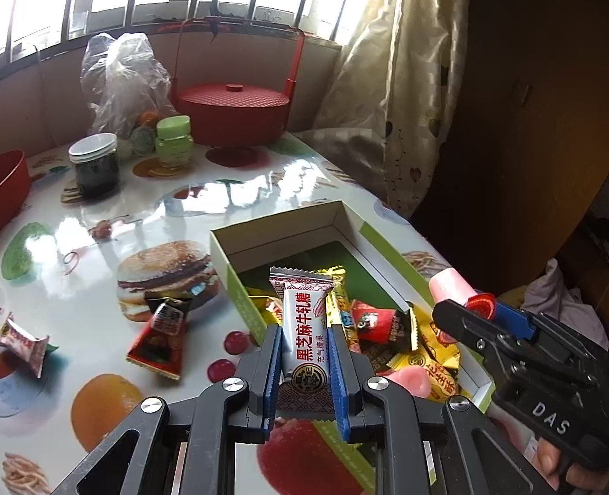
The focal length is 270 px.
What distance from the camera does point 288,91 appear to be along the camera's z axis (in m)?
0.473

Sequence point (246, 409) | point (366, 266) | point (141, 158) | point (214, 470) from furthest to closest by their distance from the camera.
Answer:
point (141, 158)
point (366, 266)
point (246, 409)
point (214, 470)

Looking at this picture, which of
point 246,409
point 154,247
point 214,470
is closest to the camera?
point 214,470

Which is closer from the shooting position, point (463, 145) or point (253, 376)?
point (253, 376)

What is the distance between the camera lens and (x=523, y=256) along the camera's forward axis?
70.6 centimetres

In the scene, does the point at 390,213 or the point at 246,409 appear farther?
the point at 390,213

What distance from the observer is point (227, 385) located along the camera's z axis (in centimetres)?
7.5

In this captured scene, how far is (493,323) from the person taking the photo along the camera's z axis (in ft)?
0.372

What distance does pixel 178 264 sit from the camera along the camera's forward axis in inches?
8.74

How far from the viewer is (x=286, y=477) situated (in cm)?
12.2

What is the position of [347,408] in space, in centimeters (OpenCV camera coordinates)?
(1.3, 4.7, 6.9)

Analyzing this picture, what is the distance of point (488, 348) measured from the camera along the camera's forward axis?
10.4 centimetres

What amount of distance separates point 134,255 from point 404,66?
713 millimetres

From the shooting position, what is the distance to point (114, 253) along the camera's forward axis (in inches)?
8.30

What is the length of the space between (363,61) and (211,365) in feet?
2.605

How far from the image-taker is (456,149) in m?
0.753

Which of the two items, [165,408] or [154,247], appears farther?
[154,247]

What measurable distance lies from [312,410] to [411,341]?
126 mm

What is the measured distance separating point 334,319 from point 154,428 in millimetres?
149

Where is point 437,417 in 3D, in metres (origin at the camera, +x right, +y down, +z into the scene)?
(0.041, 0.051, 0.062)

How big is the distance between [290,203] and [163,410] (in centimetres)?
28.5

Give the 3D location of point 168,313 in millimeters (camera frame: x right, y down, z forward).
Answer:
(-94, 44, 164)

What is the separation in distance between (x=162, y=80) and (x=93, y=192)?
21.0 centimetres
